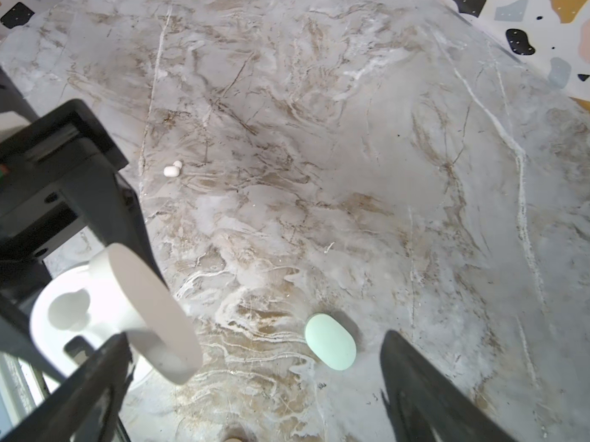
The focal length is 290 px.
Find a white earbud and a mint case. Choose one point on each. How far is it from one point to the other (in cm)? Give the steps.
White earbud: at (173, 169), depth ≈ 40.7 cm
Mint case: at (331, 347), depth ≈ 31.2 cm
Difference across the image ≈ 27.4 cm
Depth difference = 40.7 − 31.2 = 9.5 cm
Total distance = √(difference across the image² + depth difference²) = √(27.4² + 9.5²) = 29.0 cm
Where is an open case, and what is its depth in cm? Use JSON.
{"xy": [118, 320], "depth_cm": 9.8}
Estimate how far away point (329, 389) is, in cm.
32.2
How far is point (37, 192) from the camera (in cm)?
11.6
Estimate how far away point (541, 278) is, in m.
0.342
